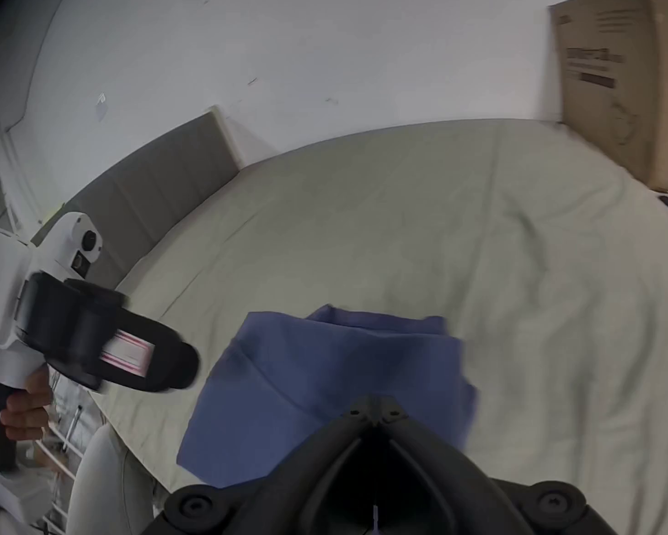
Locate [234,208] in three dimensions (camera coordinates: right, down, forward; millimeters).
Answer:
(-299, -178, 739)

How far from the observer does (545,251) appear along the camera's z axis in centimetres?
24.2

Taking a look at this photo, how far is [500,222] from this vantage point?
308mm

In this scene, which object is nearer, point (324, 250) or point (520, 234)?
point (520, 234)

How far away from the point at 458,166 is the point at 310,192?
0.337m

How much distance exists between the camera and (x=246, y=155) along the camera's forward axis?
1.292 metres

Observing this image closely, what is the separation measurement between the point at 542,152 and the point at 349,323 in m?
0.617

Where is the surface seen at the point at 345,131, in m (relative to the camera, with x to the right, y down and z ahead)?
(0.036, -0.600, 1.054)

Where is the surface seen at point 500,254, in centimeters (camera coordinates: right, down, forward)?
(19.5, -1.8, 26.4)

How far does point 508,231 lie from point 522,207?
74mm

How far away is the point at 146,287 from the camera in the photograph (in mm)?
570

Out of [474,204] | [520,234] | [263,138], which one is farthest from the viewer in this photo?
[263,138]

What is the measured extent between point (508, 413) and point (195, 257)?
633 mm

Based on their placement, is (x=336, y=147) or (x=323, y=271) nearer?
(x=323, y=271)

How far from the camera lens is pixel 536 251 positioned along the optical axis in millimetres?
247

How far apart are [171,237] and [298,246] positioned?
25.85 inches

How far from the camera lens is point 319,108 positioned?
1018 mm

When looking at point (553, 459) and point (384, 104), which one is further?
point (384, 104)

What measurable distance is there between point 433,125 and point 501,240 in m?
0.736

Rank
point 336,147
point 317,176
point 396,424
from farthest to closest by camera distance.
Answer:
point 336,147, point 317,176, point 396,424

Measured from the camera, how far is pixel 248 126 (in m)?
1.172

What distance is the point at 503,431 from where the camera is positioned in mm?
135

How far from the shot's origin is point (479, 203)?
0.355 metres
